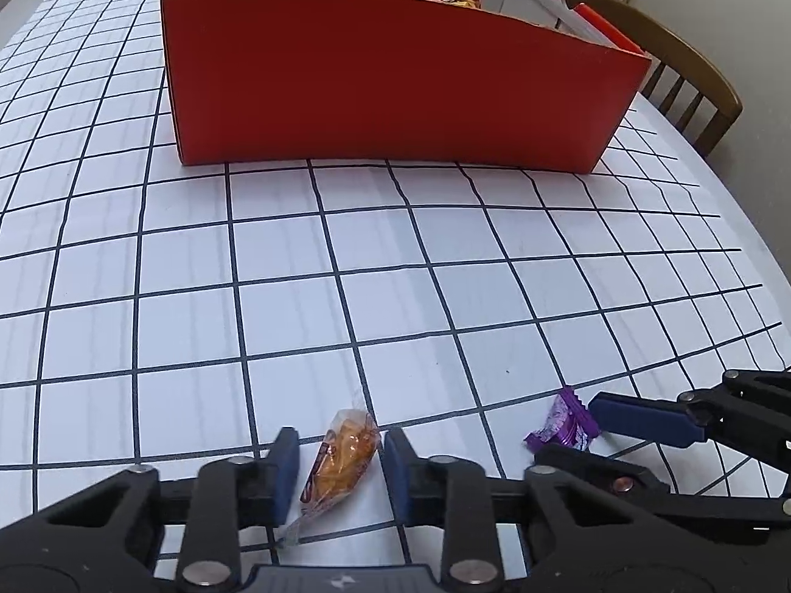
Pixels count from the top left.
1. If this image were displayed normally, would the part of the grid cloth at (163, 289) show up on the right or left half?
left
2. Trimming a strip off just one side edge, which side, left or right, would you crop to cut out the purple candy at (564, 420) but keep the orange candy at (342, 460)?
right
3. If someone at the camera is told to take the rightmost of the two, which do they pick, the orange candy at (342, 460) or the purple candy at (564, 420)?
the purple candy
